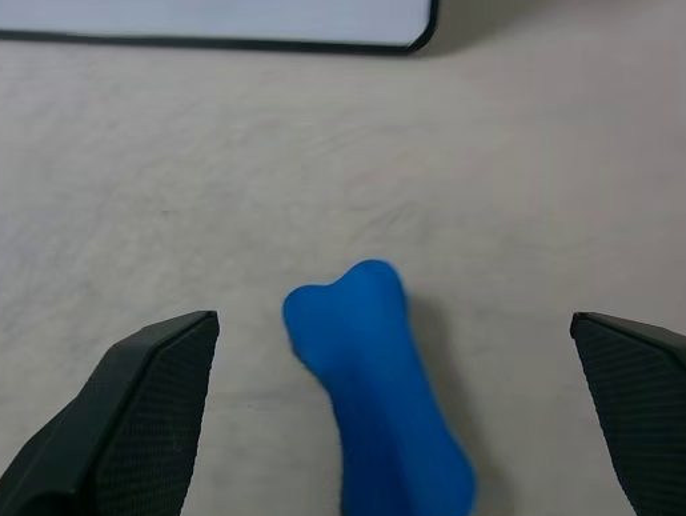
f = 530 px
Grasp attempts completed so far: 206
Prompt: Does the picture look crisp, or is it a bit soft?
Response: It looks rather soft, with little fine detail showing.

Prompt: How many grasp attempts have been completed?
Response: 206 grasp attempts

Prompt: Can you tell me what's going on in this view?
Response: A blue, bone-shaped object lies on a pale greyish surface, between two dark gripper fingers that reach in from the lower left and right. At the top left, part of a flat white item with a black border can be seen.

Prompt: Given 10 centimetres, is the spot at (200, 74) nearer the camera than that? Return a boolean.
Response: false

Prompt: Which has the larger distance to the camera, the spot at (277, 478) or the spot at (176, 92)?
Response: the spot at (176, 92)

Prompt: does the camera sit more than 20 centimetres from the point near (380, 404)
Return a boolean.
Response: false

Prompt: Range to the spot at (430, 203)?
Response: 18.9 centimetres

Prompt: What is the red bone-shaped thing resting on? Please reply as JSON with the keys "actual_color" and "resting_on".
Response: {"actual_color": "blue, not red", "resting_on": "a pale greyish surface"}

